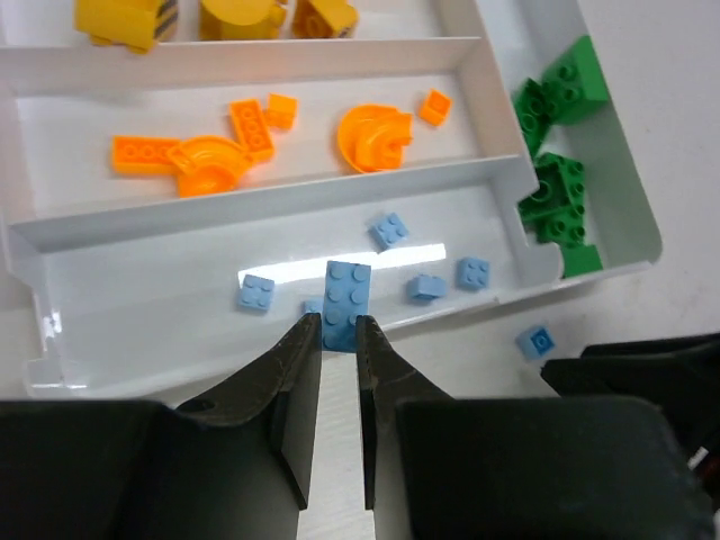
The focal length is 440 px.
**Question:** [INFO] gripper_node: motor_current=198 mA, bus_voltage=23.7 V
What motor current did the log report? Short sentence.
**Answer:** The log reported a motor current of 198 mA.

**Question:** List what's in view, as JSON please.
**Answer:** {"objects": ["blue toy bricks", "orange toy pieces", "yellow toy pieces", "green toy bricks", "white compartment tray", "black gripper fingers"]}

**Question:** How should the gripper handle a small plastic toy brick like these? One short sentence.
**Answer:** Grip it squarely on two opposite flat sides with light, steady force so it doesn't twist or slip.

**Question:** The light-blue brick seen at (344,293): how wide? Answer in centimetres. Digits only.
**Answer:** 1.5

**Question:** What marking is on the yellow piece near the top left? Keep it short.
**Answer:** It has dark diagonal stripes on a yellow background.

